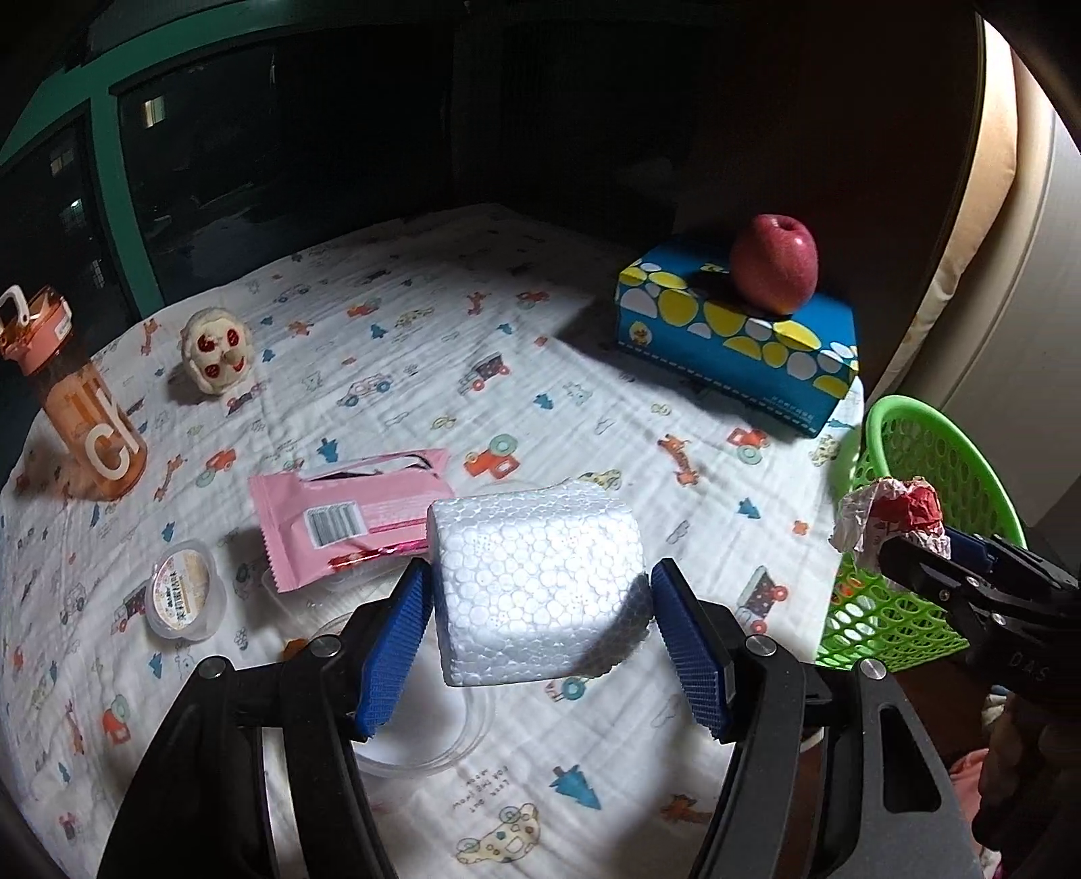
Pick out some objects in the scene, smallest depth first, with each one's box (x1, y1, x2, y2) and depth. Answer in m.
pink snack package: [249, 448, 455, 592], 0.190 m
clear plastic container: [261, 557, 410, 639], 0.214 m
red apple: [730, 214, 818, 315], 0.257 m
clear plastic container: [459, 478, 543, 498], 0.285 m
blue tissue box: [615, 238, 859, 436], 0.286 m

